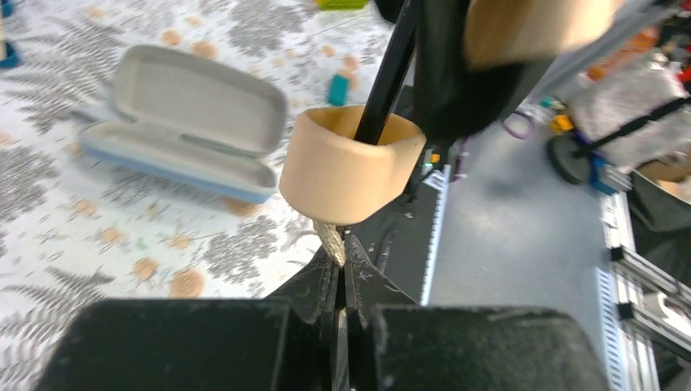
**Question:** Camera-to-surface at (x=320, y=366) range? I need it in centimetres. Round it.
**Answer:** 6

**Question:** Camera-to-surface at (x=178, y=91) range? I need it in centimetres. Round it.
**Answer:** 38

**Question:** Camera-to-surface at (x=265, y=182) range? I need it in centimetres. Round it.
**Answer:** 39

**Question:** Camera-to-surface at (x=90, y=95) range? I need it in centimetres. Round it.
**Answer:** 36

